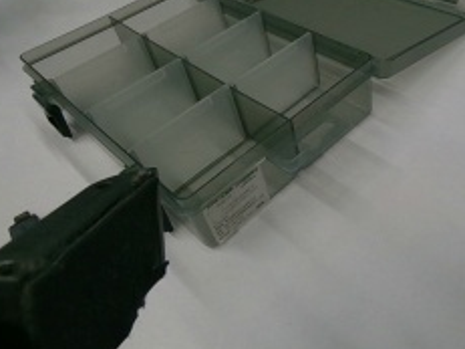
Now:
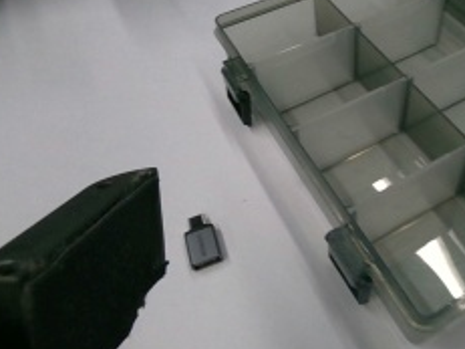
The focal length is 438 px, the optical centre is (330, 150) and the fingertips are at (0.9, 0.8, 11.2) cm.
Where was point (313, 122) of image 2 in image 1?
[102, 104]
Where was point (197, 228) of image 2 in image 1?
[21, 221]
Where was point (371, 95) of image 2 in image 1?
[152, 76]
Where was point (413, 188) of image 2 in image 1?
[191, 130]
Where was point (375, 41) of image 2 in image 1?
[158, 41]
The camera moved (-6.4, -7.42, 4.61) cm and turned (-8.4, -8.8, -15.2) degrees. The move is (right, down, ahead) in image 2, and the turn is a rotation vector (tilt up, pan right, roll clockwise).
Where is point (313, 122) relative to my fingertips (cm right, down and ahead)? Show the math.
Match in image 1: (102, 104)
Lens distortion: small
With the camera's turn undone = (102, 104) rotated by (8.4, 8.8, 15.2) degrees = (202, -5)
Parallax in y = -5 - 122 = -127 px
Pixels from centre = -5 - 150 = -155 px
Depth = (focal length * move down - pixels from centre * move ahead) / parallax = (438 * (-7.42) - (-155) * 4.61) / (-127) = (-3249.96 - (-714.55)) / (-127) = -2535.41 / (-127) = 20.0 cm
Right of the camera = (x - centre x) * depth / focal length = (313 - 330) * 20.0 / 438 = -0.8 cm
Down from the camera = (y - centre y) * depth / focal length = (122 - 150) * 20.0 / 438 = -1.3 cm
Offset = (right, down, depth) - fingertips = (-0.8, -1.3, 20.0) - (0.9, 0.8, 11.2) = (-1.7, -2.1, 8.8) cm
If I closed now, would that point be between the fingertips? no
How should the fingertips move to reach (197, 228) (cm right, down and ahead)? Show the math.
Match in image 1: (21, 221)
Lens distortion: small
With the camera's turn undone = (21, 221) rotated by (8.4, 8.8, 15.2) degrees = (113, 86)
Parallax in y = 86 - 228 = -142 px
Pixels from centre = 86 - 150 = -64 px
Depth = (focal length * move down - pixels from centre * move ahead) / parallax = (438 * (-7.42) - (-64) * 4.61) / (-142) = (-3249.96 - (-295.04)) / (-142) = -2954.92 / (-142) = 20.8 cm
Right of the camera = (x - centre x) * depth / focal length = (197 - 330) * 20.8 / 438 = -6.3 cm
Down from the camera = (y - centre y) * depth / focal length = (228 - 150) * 20.8 / 438 = 3.7 cm
Offset = (right, down, depth) - fingertips = (-6.3, 3.7, 20.8) - (0.9, 0.8, 11.2) = (-7.2, 2.9, 9.6) cm
If I closed now, would that point be between the fingertips? no
